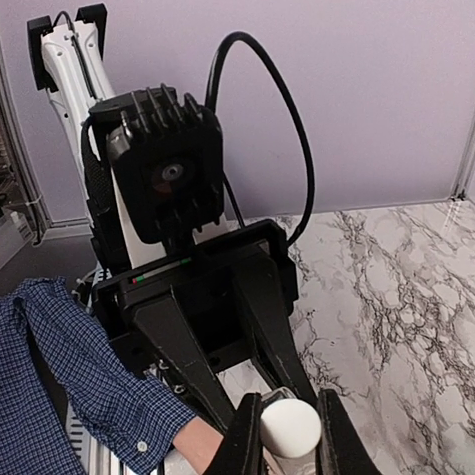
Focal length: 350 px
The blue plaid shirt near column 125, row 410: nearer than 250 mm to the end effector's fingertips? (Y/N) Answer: N
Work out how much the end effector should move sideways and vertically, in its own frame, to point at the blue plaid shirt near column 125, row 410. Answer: 182 mm to the left, then 239 mm down
